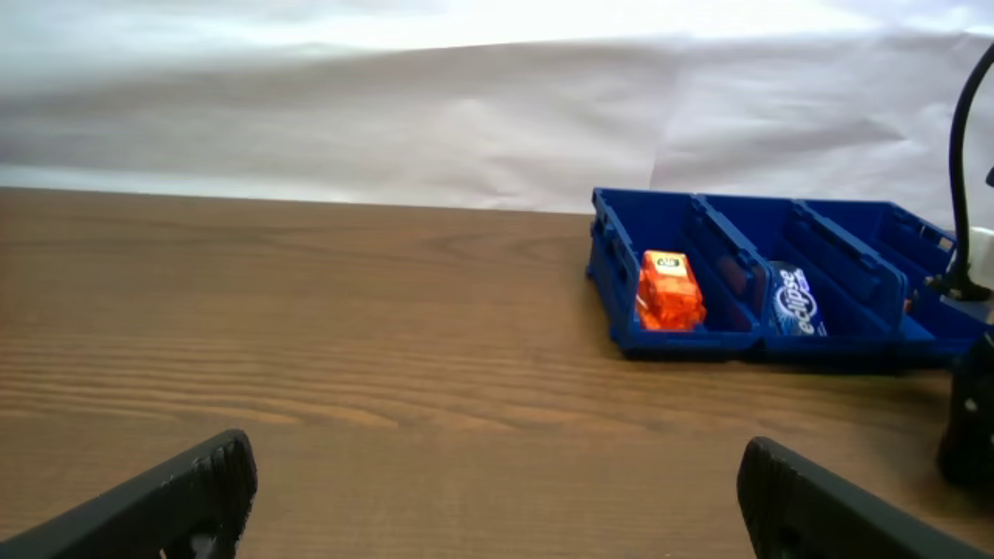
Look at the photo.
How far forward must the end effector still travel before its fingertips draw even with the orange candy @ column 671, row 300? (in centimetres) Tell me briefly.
Around 28.4cm to go.

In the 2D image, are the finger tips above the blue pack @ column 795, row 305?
No.

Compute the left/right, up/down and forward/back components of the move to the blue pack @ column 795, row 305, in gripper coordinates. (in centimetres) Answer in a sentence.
Shift 23.0cm to the right, 12.3cm down and 29.5cm forward.

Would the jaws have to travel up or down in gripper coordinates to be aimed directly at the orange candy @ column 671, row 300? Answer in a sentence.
The gripper should go down.

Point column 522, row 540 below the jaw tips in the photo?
Yes.

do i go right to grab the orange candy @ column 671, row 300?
Yes

